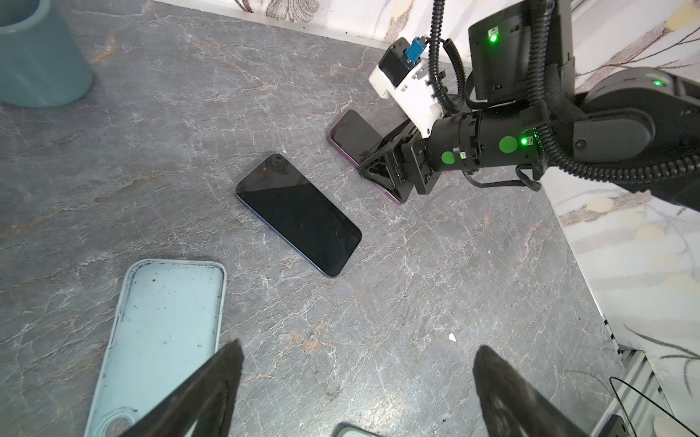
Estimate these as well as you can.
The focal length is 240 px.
Edge to edge, how wide is the blue-edged phone at (299, 216), in centimeters?
My estimate is 7.1 cm.
Give me a length estimate for the blue-edged phone at (299, 216). (Unit: centimeters)
around 14.6 cm
Please report the distance between the lens and the pale blue case at (162, 321). (Unit: centimeters)
Maybe 20.8 cm.
